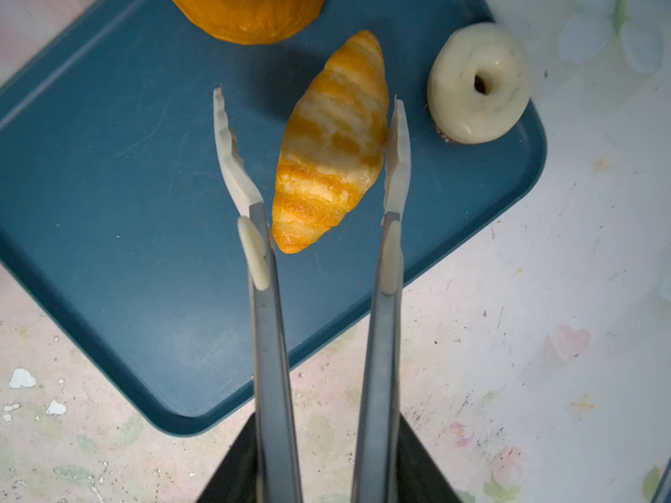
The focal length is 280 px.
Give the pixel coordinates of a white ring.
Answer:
[479,82]

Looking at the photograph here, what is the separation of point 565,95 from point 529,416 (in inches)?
10.53

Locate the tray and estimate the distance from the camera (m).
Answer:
(87,175), 0.202 m

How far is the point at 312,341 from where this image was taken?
23.7 cm

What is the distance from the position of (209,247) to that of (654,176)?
1.230ft

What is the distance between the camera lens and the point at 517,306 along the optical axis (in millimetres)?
260

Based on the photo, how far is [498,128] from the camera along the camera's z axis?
0.659ft

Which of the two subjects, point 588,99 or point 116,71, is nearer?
point 116,71

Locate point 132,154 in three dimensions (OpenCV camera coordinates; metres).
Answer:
(-0.149, -0.066, 0.203)

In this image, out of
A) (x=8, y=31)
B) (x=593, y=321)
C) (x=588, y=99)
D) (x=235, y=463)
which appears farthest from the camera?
(x=593, y=321)

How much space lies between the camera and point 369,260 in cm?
23.4

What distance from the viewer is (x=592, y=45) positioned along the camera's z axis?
237 mm

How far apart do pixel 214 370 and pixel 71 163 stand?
0.183m

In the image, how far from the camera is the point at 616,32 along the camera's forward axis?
9.33 inches

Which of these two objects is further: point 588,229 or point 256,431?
point 588,229

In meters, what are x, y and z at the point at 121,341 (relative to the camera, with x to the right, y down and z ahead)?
(-0.176, 0.070, 0.222)

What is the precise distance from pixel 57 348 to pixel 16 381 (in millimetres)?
46

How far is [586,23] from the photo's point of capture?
0.234m

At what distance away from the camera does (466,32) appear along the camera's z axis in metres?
0.193
